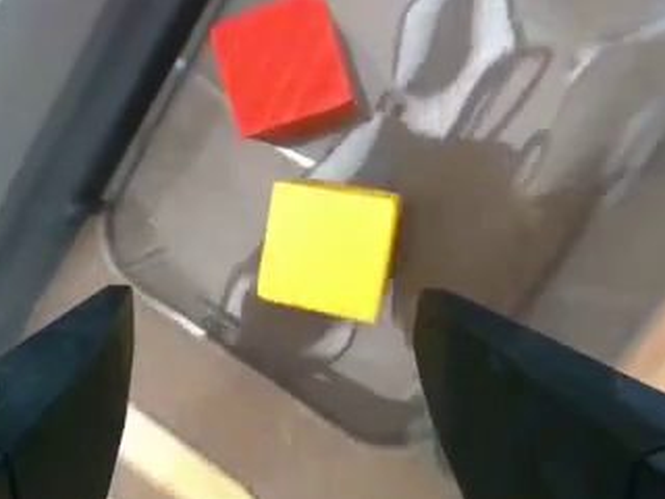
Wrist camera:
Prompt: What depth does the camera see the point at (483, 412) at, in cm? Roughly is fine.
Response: Estimated at 9 cm.

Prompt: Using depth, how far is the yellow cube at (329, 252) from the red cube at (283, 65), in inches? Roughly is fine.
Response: Best guess: 2 in.

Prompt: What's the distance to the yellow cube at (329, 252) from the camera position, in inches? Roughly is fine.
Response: I'd estimate 7 in.

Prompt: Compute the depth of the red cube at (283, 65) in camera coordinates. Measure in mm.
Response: Close to 159 mm.

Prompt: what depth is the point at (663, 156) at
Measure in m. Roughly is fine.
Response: That's 0.19 m.

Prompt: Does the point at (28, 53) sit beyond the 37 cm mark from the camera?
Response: no

